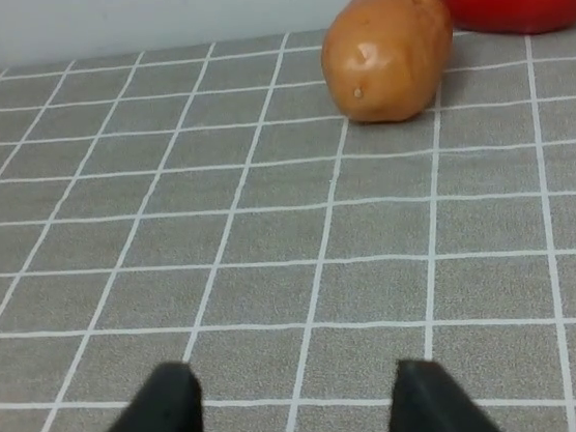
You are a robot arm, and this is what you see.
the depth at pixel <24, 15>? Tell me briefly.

Pixel <24, 15> is at a depth of 23.8 in.

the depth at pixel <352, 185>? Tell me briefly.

Pixel <352, 185> is at a depth of 17.4 in.

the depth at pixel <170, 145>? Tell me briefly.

Pixel <170, 145> is at a depth of 19.8 in.

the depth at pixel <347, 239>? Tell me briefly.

Pixel <347, 239> is at a depth of 16.1 in.

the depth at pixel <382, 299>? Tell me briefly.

Pixel <382, 299> is at a depth of 14.8 in.

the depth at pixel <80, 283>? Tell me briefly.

Pixel <80, 283> is at a depth of 16.5 in.

